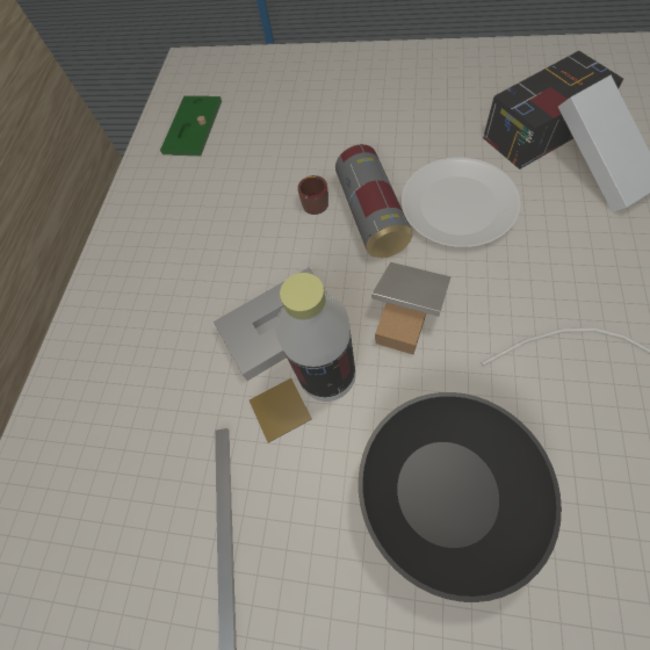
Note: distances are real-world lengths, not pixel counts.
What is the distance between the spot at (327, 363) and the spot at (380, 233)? 177 mm
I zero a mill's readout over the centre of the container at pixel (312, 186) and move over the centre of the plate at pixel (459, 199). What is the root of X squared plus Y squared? 173 mm
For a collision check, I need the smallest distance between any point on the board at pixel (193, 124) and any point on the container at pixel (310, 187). 173 mm
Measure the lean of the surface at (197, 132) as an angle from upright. 89°
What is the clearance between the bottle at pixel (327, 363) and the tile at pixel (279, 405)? 5 mm
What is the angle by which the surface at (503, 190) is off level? 22°
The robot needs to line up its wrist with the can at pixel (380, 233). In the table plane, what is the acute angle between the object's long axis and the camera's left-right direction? 75°
